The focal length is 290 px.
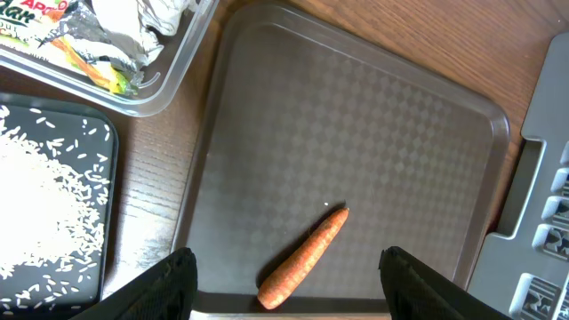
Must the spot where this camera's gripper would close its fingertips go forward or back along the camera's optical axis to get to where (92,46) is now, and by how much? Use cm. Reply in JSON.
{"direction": "forward", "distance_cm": 9.7}

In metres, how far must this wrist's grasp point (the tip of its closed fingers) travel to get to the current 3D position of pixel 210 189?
0.192

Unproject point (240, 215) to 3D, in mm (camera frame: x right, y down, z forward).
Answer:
(-46, 55, 288)

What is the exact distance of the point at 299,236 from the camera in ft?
1.033

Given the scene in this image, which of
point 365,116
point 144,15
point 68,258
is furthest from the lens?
point 365,116

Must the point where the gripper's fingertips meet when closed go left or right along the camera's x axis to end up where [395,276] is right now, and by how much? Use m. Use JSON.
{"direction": "right", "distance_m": 0.033}

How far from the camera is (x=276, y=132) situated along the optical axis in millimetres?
290

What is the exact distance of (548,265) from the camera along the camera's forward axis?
0.364 meters

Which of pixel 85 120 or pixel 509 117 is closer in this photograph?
pixel 85 120

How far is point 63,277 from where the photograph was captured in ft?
0.784

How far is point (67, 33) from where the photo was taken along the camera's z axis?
0.638 ft

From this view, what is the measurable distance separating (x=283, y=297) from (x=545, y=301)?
339mm

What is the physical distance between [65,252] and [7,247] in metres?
0.037

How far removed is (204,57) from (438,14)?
0.934 feet

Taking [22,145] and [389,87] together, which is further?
[389,87]

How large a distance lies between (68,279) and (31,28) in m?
0.195

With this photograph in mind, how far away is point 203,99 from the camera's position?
262 mm

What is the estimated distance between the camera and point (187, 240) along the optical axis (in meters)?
0.272

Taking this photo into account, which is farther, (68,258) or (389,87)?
(389,87)

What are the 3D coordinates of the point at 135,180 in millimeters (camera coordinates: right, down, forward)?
(-132, 18, 252)

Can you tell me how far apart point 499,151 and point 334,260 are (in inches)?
11.27

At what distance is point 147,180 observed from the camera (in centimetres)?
25.5

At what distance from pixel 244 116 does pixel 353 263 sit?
0.218 meters

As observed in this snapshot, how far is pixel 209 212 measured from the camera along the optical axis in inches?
10.86

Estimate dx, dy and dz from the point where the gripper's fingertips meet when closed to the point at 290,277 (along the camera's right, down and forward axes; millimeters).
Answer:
(4, 84, 194)

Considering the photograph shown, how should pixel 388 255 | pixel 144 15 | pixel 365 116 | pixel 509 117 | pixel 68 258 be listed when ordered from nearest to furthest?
pixel 388 255 < pixel 144 15 < pixel 68 258 < pixel 365 116 < pixel 509 117

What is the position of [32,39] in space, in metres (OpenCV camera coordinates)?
(-0.175, -0.083, 0.197)
